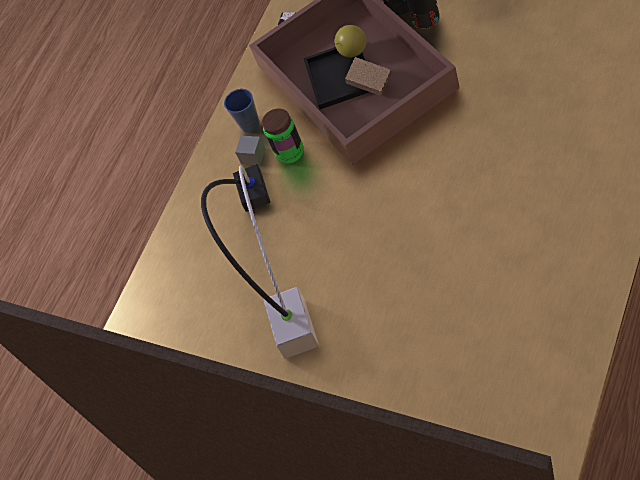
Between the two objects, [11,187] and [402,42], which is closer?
[402,42]

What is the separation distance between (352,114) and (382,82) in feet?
0.323

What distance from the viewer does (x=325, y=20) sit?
2567mm

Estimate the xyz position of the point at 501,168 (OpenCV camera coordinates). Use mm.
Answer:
(382, -151, 2243)

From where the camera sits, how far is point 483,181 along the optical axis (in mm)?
2237

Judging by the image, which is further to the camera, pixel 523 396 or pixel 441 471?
pixel 523 396

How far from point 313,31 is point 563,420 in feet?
3.739

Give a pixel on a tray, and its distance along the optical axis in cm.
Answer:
(331, 77), 247.5 cm

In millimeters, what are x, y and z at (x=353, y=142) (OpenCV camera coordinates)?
(72, -209, 2287)

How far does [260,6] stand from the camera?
3527 millimetres

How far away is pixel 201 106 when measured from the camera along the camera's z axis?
3.362 m

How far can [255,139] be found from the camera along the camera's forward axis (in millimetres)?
2381

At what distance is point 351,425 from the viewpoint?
1.592 m

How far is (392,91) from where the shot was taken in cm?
241.5

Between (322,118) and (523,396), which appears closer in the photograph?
(523,396)

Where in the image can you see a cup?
[242,109]

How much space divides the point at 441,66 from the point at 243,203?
0.532 meters

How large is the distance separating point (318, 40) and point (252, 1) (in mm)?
1071

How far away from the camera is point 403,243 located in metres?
2.206
